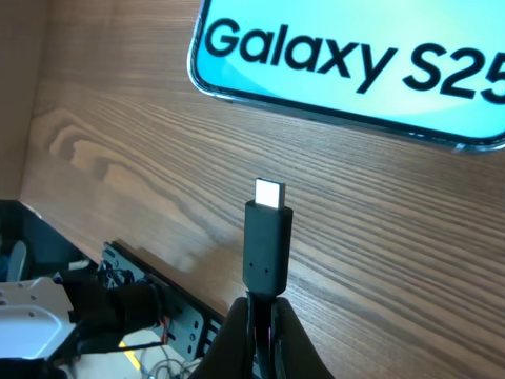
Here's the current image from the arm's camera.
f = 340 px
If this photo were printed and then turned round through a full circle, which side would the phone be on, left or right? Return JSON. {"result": "right"}
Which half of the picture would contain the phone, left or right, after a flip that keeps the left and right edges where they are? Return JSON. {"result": "right"}
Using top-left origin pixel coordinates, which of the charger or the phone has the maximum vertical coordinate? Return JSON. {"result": "the charger"}
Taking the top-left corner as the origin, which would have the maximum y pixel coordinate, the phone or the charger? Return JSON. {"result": "the charger"}
